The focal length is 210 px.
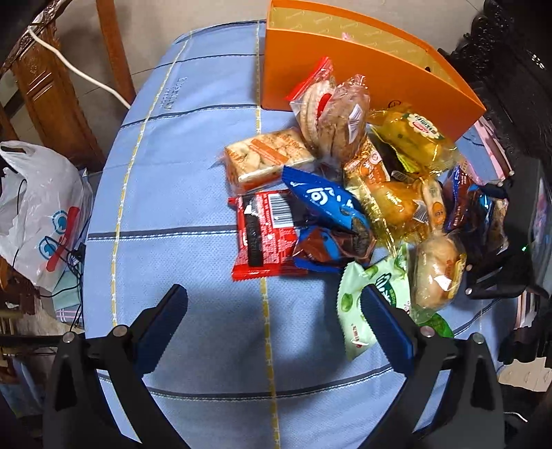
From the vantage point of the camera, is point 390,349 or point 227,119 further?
point 227,119

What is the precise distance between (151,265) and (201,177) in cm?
11.3

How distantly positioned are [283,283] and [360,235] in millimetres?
85

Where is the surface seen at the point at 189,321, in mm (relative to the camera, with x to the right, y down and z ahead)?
(-81, 88, 180)

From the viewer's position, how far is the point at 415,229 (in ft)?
0.570

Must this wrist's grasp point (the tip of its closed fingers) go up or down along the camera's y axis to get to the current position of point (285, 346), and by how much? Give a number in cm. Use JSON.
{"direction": "down", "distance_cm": 7.4}

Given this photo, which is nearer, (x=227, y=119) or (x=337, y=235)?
(x=337, y=235)

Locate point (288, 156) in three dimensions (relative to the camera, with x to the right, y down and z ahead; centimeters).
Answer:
(1.5, -7.2, 20.1)

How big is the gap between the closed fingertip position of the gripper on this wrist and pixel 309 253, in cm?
4.2

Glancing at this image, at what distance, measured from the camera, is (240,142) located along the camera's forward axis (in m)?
0.206

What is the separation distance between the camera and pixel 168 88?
0.287m

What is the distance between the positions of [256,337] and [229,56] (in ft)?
1.562

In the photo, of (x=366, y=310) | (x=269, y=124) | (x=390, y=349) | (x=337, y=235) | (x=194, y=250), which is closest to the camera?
(x=390, y=349)

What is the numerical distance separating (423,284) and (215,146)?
0.283m

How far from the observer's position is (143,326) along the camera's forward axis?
68mm

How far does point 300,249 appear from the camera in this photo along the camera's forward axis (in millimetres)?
161

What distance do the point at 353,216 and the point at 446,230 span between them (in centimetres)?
14.6

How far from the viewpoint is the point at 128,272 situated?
191 mm

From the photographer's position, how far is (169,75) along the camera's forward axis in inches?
11.89

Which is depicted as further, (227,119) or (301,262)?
(227,119)

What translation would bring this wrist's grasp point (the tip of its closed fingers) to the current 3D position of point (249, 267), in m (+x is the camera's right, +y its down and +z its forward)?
(-0.021, -0.001, 0.059)

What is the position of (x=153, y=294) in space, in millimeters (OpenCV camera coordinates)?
(-122, 66, 186)

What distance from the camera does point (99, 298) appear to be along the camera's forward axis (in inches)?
6.98

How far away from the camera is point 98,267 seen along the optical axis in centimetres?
18.9

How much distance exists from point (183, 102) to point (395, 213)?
0.331 m

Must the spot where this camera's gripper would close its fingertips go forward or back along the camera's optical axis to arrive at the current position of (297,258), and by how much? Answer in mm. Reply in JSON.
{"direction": "forward", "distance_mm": 27}

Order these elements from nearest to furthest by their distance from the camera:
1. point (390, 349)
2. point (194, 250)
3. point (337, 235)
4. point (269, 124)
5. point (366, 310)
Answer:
1. point (390, 349)
2. point (366, 310)
3. point (337, 235)
4. point (194, 250)
5. point (269, 124)
